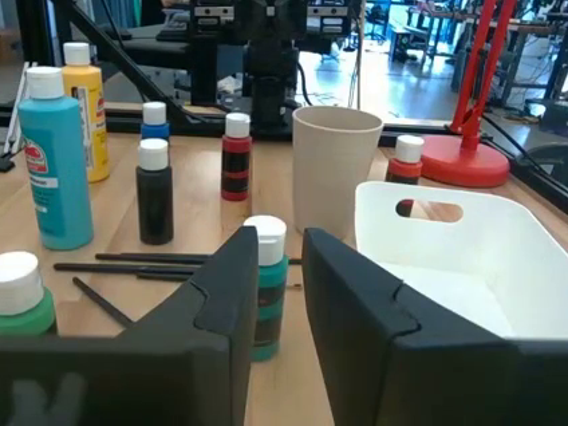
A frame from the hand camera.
Query: Is the black bottle near (x=152, y=170) the wrong answer to 'which is more to the right in this image, the black bottle near (x=152, y=170) or the beige cup?'
Result: yes
Query: If the black bottle near (x=152, y=170) and the blue bottle near (x=51, y=129) were packed in a box in reverse order from how the photo shows them, which side would the blue bottle near (x=51, y=129) be on, right or left?
Result: right
Query: Interpolating halfway from the beige cup toward the blue bottle near (x=51, y=129), is the new point to the left or right of where you started?
Result: left
Query: With y pointing up, when moving the mouse from the white cap near (x=271, y=227) to the beige cup, is the vertical offset positive or negative?
Result: positive
